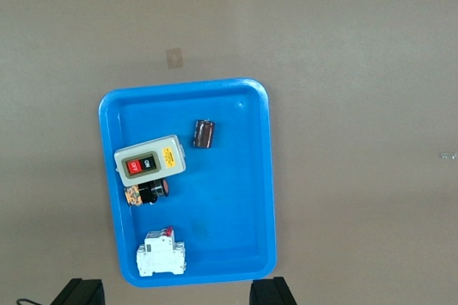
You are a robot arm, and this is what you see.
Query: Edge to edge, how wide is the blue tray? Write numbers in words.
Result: Two hundred sixty millimetres.
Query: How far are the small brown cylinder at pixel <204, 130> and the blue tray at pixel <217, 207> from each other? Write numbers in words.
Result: One hundred thirty-seven millimetres.
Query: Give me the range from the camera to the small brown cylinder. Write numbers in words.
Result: Five hundred twenty-four millimetres.
